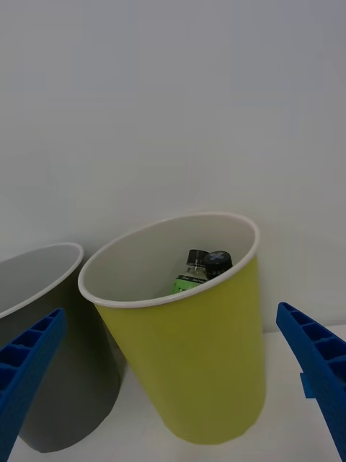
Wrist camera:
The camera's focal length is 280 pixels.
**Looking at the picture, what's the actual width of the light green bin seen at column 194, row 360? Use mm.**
162 mm

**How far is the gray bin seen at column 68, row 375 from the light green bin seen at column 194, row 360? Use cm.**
18.2 cm

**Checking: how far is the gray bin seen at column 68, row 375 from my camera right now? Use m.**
0.351 m

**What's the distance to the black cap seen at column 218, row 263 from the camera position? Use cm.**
30.4 cm

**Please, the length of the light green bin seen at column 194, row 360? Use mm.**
280 mm

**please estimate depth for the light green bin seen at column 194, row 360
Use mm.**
269 mm

